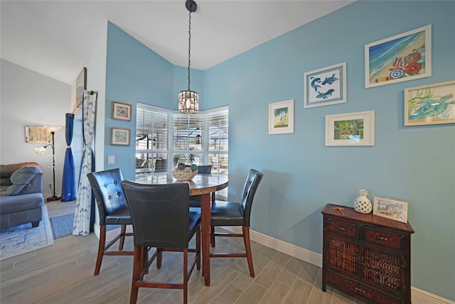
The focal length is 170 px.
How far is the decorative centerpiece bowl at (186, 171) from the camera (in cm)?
191.6
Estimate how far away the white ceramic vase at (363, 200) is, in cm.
159.4
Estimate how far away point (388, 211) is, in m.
1.489
